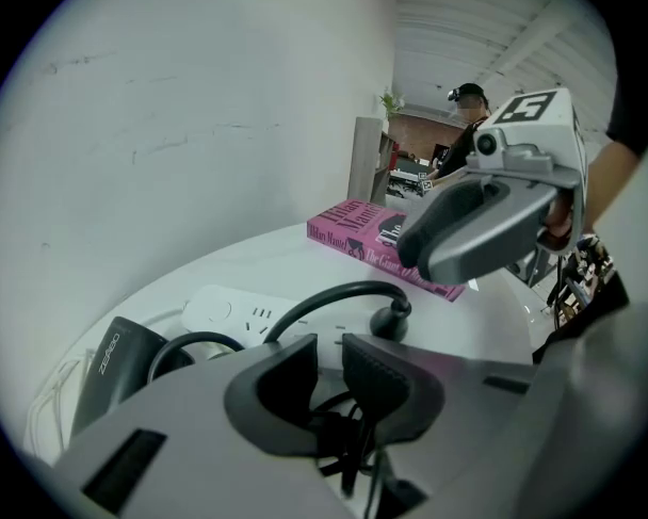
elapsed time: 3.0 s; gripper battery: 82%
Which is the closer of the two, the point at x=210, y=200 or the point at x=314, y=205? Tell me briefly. the point at x=210, y=200
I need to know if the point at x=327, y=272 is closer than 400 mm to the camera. yes
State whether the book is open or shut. The book is shut.
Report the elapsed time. 3.0 s
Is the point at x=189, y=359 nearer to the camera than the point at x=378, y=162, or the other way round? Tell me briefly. Should be the point at x=189, y=359.
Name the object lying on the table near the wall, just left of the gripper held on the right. It is a thick pink book.
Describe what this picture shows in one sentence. A wide-angle view from a gripper shows a white table against a wall with a pink book, a white power strip and a dark device with black cables, while another gripper is held on the right and a person in a cap stands in the background.
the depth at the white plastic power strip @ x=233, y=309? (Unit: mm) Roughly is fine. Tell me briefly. Estimated at 124 mm.
